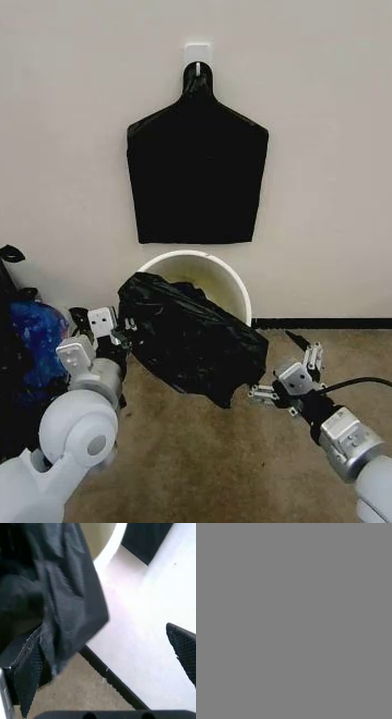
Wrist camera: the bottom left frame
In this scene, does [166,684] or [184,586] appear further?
[166,684]

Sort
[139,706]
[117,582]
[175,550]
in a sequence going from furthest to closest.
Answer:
[139,706] > [117,582] > [175,550]

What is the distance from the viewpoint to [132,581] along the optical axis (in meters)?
0.442

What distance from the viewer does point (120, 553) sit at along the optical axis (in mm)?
430

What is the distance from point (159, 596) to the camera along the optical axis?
42.3cm

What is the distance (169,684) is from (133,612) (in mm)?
243

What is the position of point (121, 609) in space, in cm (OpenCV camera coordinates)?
(8.4, -3.2, 48.7)

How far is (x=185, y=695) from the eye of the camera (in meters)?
0.490

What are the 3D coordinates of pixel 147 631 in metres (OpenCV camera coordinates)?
(0.171, 0.029, 0.474)

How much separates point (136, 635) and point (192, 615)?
6.90 inches

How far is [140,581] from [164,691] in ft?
1.098

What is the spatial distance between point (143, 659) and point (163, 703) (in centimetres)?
16.4

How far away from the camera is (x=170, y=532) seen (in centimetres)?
36.3

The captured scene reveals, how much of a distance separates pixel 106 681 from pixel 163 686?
237 mm

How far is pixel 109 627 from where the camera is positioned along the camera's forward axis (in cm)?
53.2

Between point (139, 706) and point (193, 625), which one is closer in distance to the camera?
point (193, 625)

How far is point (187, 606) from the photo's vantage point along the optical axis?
0.401 m

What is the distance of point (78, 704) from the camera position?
49.8cm

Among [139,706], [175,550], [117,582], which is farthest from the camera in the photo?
[139,706]

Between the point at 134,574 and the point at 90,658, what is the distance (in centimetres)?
34.6

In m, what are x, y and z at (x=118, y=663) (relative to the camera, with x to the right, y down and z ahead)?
(0.084, 0.137, 0.568)

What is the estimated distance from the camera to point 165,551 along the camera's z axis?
1.250 ft
